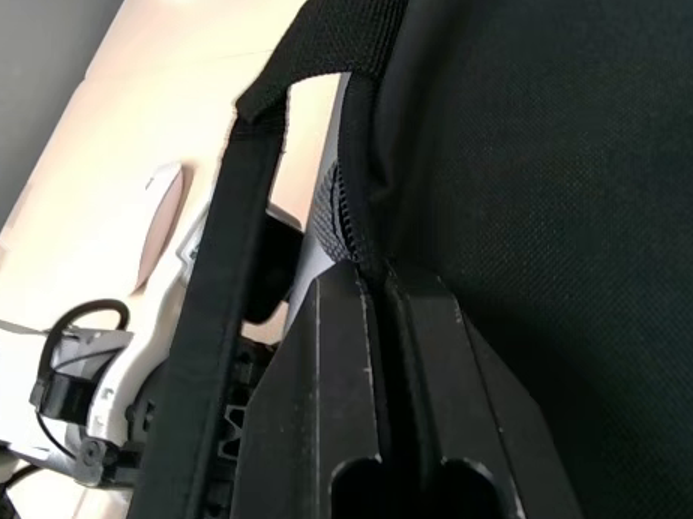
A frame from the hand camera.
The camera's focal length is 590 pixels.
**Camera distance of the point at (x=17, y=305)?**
It's roughly 0.528 meters from the lens.

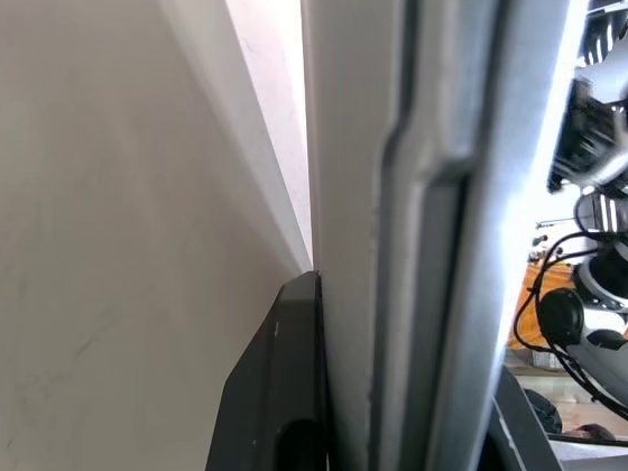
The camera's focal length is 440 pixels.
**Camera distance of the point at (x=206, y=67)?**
It's roughly 0.189 meters from the lens.

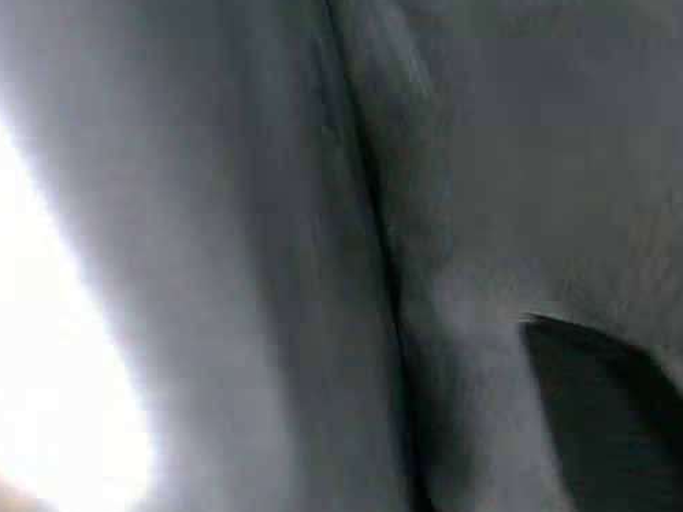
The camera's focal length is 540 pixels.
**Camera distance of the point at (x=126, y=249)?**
It's roughly 0.058 meters from the lens.

